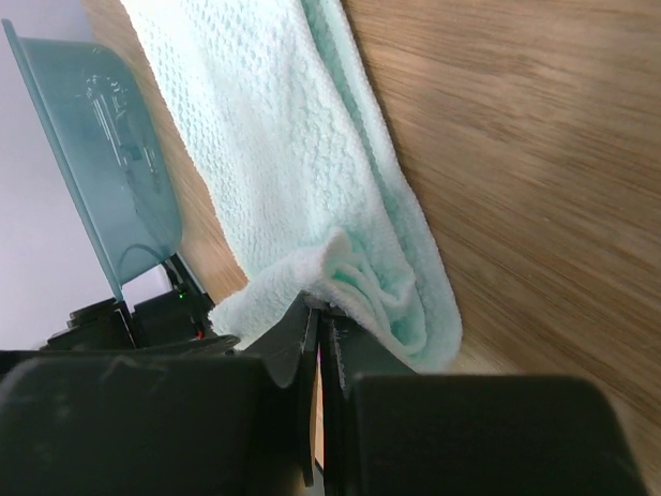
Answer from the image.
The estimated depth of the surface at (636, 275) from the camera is 2.8 inches.
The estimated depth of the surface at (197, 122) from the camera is 7.3 inches.
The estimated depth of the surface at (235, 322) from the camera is 7.2 inches.
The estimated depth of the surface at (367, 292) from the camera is 4.6 inches.
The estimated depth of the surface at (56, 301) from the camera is 27.8 inches.
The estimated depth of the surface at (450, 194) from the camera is 3.9 inches.
